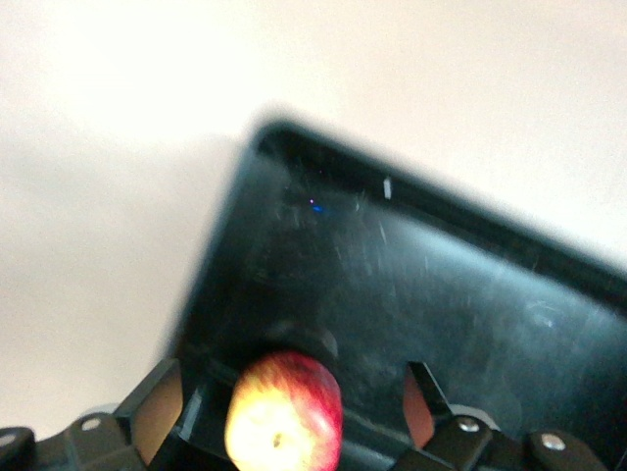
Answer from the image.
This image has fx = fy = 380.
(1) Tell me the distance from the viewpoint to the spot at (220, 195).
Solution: 10.2 inches
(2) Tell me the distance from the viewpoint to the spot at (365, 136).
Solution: 9.9 inches
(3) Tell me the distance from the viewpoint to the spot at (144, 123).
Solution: 10.1 inches
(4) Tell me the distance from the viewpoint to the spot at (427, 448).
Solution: 3.6 inches
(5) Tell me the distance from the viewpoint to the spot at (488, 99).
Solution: 9.7 inches
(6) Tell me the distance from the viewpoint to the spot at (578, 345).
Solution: 10.3 inches
